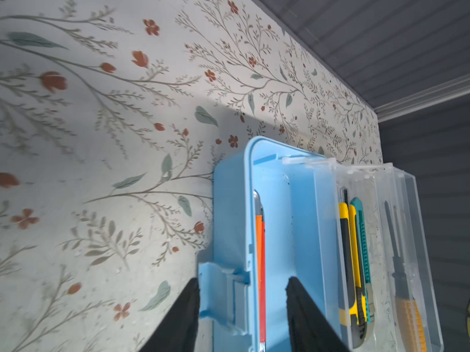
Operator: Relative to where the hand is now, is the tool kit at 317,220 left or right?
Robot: Right, as far as I can tell.
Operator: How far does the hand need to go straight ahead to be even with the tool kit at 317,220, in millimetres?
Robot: 119 mm forward.
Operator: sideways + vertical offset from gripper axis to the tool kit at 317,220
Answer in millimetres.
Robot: Move the gripper 88 mm right and 56 mm down.
